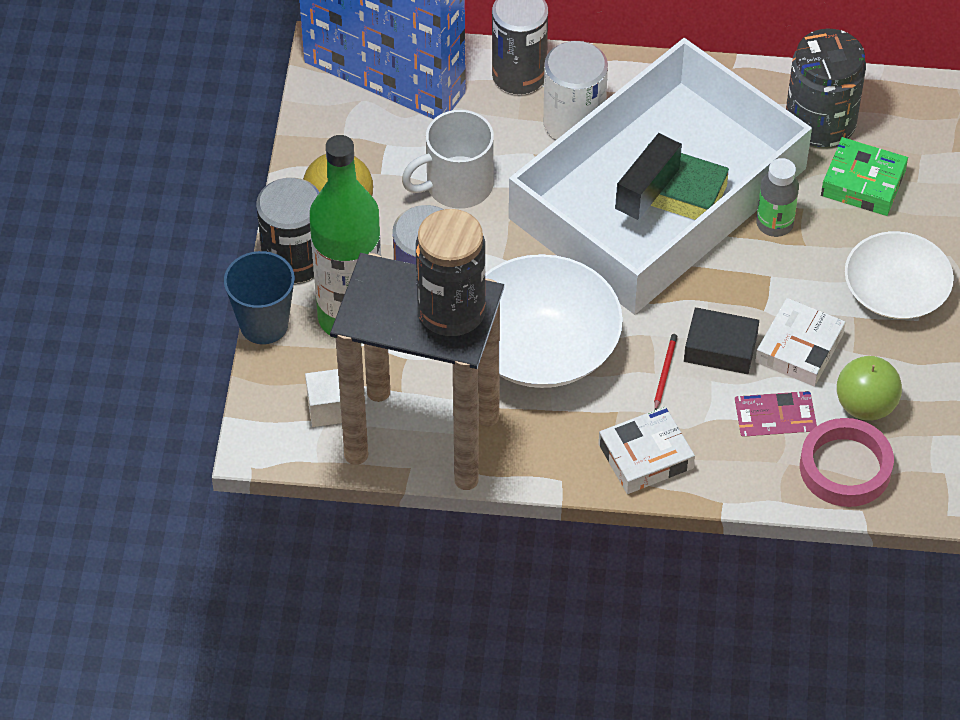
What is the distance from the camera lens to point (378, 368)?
10.134 ft

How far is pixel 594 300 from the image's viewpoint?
3.184m

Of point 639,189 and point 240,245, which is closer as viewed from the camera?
point 639,189

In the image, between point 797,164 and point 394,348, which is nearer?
point 394,348

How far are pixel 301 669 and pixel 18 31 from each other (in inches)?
48.08

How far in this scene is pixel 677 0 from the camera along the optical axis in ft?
11.796

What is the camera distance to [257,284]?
318.8 centimetres

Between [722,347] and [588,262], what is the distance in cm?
18.9

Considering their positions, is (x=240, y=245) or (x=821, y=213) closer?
(x=821, y=213)

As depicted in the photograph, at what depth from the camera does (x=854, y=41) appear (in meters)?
3.282

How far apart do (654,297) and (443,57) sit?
37.6 cm

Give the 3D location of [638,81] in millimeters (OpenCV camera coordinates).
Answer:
(187, -328, 3317)

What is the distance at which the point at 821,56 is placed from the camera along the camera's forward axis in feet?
10.724

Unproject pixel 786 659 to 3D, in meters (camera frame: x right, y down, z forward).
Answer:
(0.405, 0.396, 3.718)

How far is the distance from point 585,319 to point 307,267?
0.323 meters

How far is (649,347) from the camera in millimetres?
3184

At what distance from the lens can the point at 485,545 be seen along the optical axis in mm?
3820
